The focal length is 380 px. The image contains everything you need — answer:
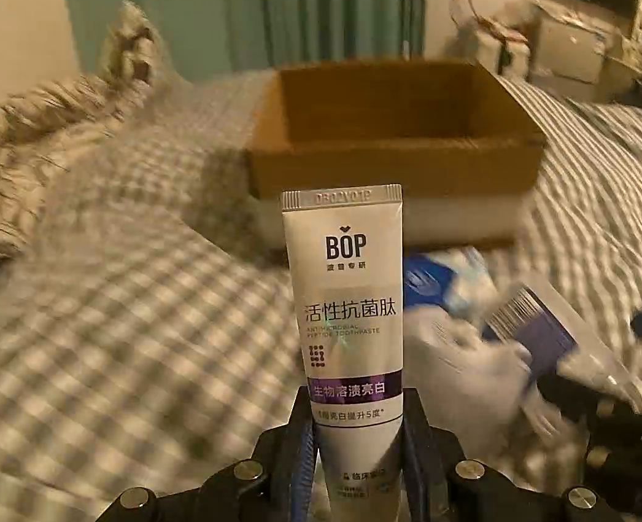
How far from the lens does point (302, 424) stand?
3.74 inches

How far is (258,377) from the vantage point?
0.195 m

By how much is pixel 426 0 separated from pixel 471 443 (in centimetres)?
231.3

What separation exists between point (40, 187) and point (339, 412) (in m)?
0.492

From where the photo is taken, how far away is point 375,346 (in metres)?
0.092

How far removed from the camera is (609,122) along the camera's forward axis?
1.647ft

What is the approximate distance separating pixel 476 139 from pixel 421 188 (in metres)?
0.173

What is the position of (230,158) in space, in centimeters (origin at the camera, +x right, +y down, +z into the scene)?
(-10.5, -11.8, 41.7)

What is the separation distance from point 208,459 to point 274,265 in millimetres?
177

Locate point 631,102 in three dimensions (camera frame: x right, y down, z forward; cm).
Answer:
(114.0, -65.3, 98.0)

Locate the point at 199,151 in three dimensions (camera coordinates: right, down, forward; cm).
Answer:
(-14.8, -13.4, 43.0)

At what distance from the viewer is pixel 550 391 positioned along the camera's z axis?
14.0cm

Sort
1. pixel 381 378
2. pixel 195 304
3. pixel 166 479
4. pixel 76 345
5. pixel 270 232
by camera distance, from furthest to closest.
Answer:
1. pixel 270 232
2. pixel 195 304
3. pixel 76 345
4. pixel 166 479
5. pixel 381 378

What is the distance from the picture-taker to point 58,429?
11.6 cm

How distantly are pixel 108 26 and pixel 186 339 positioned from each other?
978mm

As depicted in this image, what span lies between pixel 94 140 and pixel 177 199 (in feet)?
0.747

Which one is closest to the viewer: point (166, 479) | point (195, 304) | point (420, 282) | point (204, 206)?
point (166, 479)

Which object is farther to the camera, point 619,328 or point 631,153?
point 631,153

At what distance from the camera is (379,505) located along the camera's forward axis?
97 millimetres

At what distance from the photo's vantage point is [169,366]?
16.3cm

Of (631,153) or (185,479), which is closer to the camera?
(185,479)

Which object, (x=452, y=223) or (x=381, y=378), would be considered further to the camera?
(x=452, y=223)

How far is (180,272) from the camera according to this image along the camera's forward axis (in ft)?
0.720
